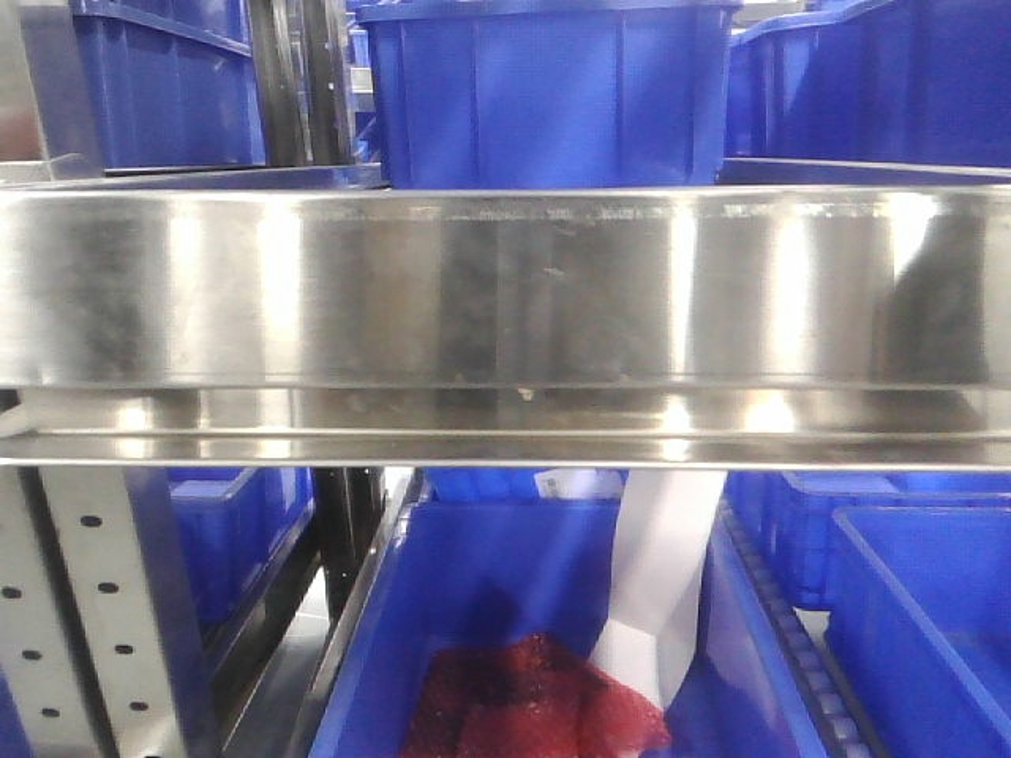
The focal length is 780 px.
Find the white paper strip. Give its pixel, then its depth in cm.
(670, 514), 84.7 cm
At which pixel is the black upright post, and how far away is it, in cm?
(300, 54), 98.9 cm
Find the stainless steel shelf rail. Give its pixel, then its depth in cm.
(645, 326), 27.2 cm
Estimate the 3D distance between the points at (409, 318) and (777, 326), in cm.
12.9
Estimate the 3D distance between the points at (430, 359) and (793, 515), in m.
0.837
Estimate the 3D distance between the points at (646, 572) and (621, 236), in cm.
66.7
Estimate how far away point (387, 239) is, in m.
0.268
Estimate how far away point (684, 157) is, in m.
0.745
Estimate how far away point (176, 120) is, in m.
0.857
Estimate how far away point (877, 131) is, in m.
0.746
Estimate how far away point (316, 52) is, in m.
1.020
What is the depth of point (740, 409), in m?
0.310
